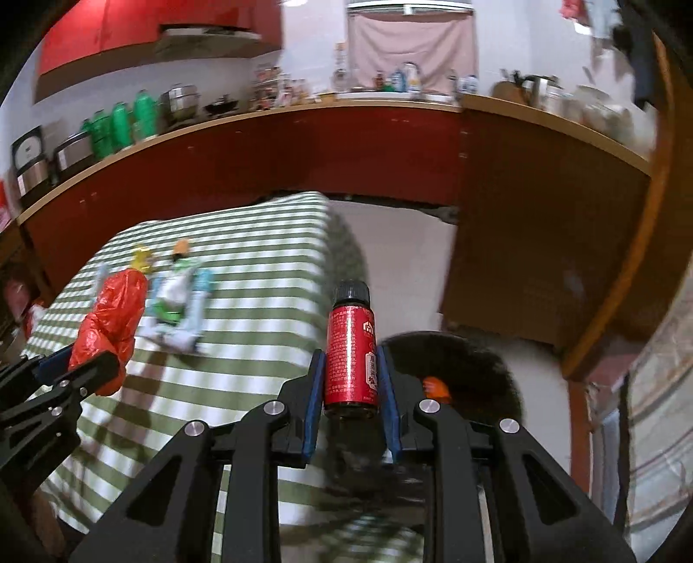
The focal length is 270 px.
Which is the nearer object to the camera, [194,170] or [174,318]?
[174,318]

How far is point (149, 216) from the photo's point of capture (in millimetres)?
1076

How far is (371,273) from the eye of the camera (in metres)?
1.231

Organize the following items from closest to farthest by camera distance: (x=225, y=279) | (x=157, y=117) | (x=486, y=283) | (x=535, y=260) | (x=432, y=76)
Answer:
(x=225, y=279) < (x=535, y=260) < (x=486, y=283) < (x=157, y=117) < (x=432, y=76)

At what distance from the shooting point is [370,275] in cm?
121.8

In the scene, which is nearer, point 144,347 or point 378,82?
point 144,347

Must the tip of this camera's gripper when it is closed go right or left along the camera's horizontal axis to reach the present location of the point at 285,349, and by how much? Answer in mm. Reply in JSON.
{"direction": "left", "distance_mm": 50}

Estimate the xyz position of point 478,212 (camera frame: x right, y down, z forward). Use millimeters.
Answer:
(332, -204, 614)

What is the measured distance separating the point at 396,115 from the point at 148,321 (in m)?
1.717

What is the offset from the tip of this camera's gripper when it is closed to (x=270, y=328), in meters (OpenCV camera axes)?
(-0.066, -0.007, 0.079)

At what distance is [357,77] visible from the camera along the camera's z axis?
5.794ft

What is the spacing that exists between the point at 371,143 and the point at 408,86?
0.759m

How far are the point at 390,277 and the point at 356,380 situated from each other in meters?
1.121

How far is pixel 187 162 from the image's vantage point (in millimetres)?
1204

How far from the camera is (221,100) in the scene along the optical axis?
4.679 feet

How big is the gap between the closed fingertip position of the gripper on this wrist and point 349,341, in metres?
0.021

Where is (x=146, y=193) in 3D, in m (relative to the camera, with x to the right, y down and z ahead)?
(-1.070, -0.511, 1.015)

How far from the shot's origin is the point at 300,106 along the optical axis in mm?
1561

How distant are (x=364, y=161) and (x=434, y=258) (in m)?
0.884

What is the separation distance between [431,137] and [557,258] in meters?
1.218

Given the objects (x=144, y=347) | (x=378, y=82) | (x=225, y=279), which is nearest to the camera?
(x=144, y=347)

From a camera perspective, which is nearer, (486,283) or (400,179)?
(486,283)

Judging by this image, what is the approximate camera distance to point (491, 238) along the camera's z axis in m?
0.640

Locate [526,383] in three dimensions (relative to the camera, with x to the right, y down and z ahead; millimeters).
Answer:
(596, 311, 718)

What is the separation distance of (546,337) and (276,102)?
249.3cm

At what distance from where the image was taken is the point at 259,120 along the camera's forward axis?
5.364 feet

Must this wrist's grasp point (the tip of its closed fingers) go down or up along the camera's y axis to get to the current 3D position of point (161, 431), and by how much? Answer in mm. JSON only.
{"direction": "down", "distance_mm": 60}
